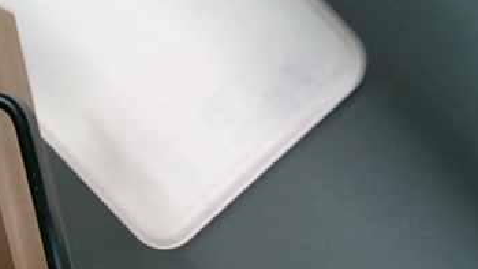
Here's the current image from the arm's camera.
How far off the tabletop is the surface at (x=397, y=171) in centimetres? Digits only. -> 0.0
